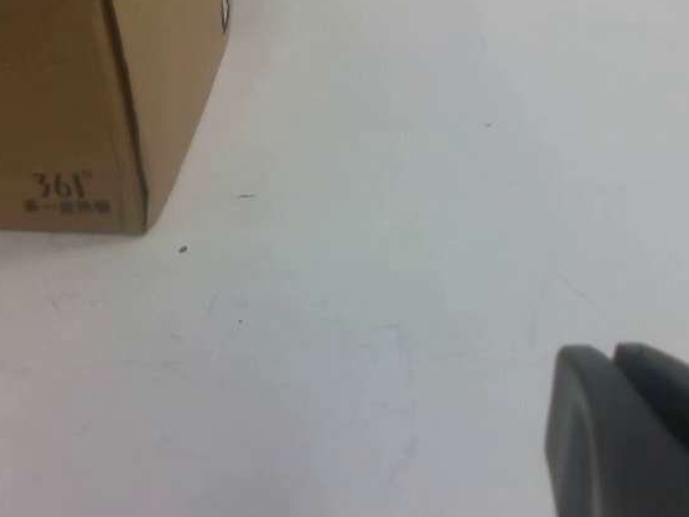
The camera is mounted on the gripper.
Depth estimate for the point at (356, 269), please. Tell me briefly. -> The point at (356, 269) appears at a camera distance of 26.7 centimetres.
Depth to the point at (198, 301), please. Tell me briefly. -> The range from the camera to the point at (198, 301) is 25.2 centimetres.
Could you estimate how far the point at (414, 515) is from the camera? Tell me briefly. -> The camera sees the point at (414, 515) at a depth of 19.6 centimetres.
